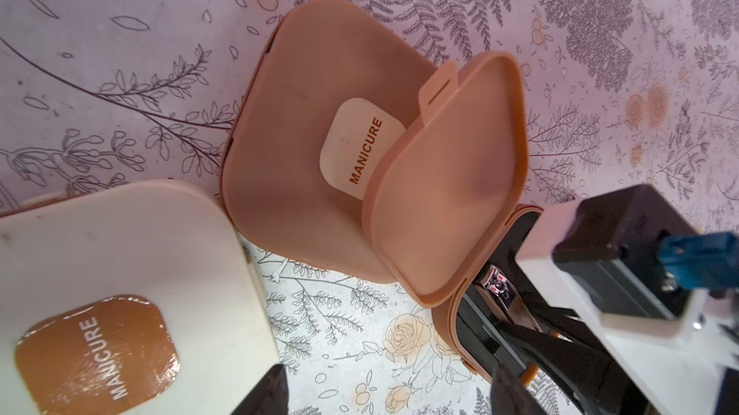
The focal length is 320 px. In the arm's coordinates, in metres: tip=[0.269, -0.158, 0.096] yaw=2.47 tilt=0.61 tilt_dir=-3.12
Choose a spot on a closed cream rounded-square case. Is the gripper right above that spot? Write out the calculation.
Closed cream rounded-square case: pixel (98, 295)
Where the gripper would land: (319, 281)
Gap right in the picture ≈ -0.082 m
Gap up in the picture ≈ 0.018 m (as if seen from straight overhead; perspective puts the point's pixel below the landing spot)
Picture right, in the arm's axes = (cos(yaw), sin(yaw)) = (cos(2.47), sin(2.47)) = (-0.783, 0.622)
Picture up, in the arm's axes = (-sin(yaw), cos(yaw)) = (-0.622, -0.783)
Move = gap right * picture right + gap up * picture up = -0.082 * (-0.783, 0.622) + 0.018 * (-0.622, -0.783) = (0.053, -0.065) m
New position = tip + move = (0.269, -0.158) + (0.053, -0.065) = (0.322, -0.223) m
Length of the move = sqrt(0.053^2 + (-0.065)^2) = 0.084 m
Lined up (within 0.02 m)? 0.084 >= 0.02, so no
